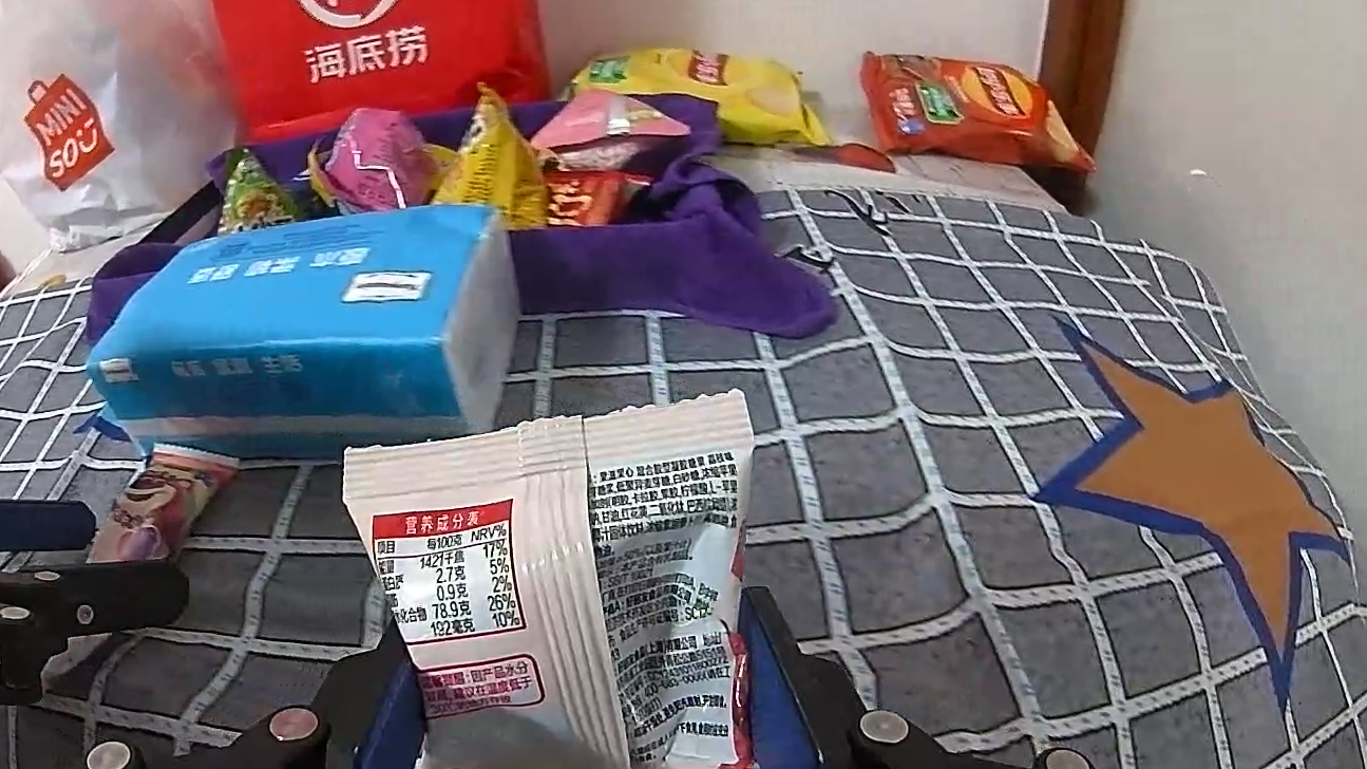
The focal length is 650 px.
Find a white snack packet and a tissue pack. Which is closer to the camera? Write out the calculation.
White snack packet: pixel (567, 561), depth ≈ 9.2 cm
Tissue pack: pixel (324, 329), depth ≈ 18.2 cm
Depths: 9.2 < 18.2
Answer: white snack packet
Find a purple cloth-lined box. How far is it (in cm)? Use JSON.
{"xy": [683, 265], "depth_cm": 25.1}
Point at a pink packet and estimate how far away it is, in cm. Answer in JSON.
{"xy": [166, 508], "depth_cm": 18.6}
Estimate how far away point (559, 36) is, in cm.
46.4
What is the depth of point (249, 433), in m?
0.21
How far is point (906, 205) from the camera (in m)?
0.32
